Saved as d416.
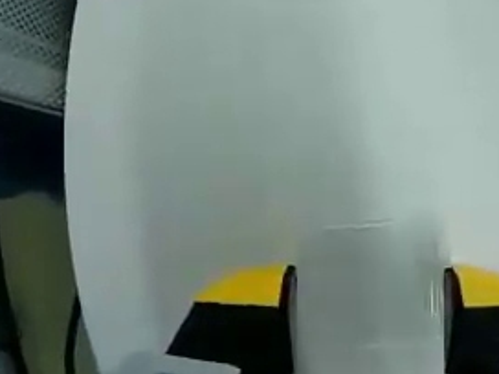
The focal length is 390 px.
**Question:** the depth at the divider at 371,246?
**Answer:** 5.2 in

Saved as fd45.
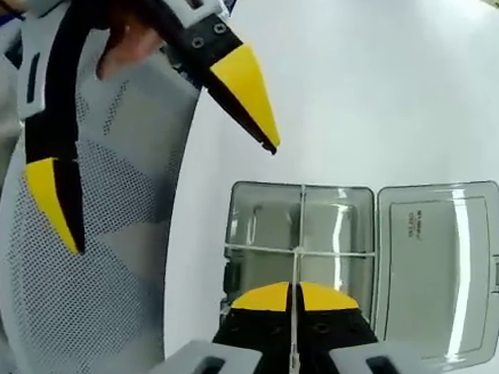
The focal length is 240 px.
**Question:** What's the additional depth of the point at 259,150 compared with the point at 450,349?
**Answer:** 5.8 in

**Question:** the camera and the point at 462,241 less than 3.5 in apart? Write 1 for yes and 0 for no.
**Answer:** 0

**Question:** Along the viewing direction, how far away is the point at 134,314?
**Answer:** 8.9 in

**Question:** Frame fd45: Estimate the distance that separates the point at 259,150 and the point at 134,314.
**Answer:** 9.4 in

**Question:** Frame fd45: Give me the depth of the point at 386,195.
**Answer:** 6.8 in

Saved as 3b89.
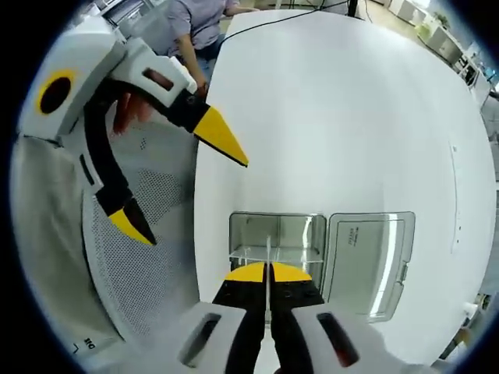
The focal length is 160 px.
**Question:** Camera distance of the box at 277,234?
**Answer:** 9.0 in

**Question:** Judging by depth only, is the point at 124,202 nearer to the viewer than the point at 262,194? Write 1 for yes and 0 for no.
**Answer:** 1

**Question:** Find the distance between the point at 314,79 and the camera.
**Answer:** 9.6 in

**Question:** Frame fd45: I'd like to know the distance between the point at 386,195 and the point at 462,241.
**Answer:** 3.2 in

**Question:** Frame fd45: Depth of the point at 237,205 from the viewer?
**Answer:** 7.9 in

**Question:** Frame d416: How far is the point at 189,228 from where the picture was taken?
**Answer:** 5.9 in

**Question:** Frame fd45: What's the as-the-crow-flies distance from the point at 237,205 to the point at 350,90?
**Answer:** 7.7 in

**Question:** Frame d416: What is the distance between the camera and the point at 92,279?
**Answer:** 6.3 in

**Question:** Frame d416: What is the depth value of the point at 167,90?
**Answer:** 6.1 in

